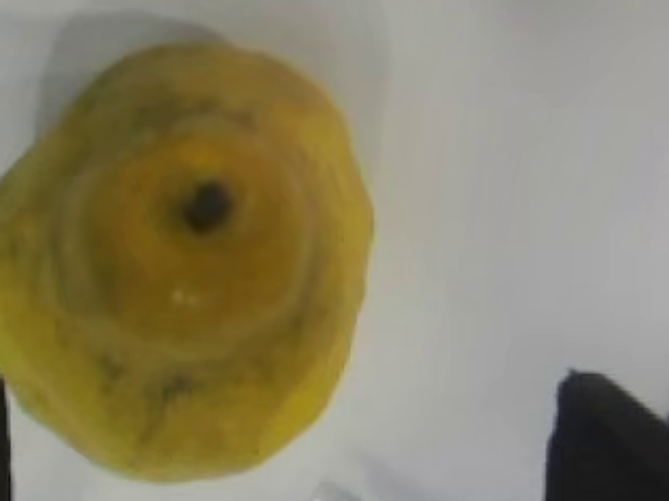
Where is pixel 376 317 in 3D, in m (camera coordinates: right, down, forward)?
(0.009, 0.014, 0.215)

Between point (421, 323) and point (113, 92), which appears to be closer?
point (113, 92)

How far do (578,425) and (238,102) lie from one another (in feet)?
0.241

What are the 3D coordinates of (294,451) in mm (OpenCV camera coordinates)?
(-8, 41, 218)

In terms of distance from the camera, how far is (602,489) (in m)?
0.106

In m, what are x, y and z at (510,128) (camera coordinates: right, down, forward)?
(0.035, -0.025, 0.211)

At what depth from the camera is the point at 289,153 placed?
0.482 ft

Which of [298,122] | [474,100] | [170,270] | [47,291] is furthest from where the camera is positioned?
[474,100]

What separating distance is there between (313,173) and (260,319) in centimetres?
2.6

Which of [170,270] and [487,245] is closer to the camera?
[170,270]

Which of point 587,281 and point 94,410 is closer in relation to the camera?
point 94,410

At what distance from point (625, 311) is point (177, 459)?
0.336 feet

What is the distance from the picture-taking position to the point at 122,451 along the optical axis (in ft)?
0.527

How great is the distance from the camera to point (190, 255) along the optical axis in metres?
0.127

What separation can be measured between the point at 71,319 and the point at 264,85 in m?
0.054

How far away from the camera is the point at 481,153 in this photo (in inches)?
8.31

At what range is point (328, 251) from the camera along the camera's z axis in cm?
15.3

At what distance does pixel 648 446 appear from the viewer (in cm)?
10.2

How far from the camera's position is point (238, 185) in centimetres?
12.7

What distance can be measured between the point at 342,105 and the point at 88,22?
53 millimetres

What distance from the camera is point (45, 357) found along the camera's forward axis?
155 millimetres

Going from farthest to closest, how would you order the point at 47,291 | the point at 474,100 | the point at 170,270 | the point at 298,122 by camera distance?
the point at 474,100, the point at 298,122, the point at 47,291, the point at 170,270

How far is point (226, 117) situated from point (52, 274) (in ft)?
0.109
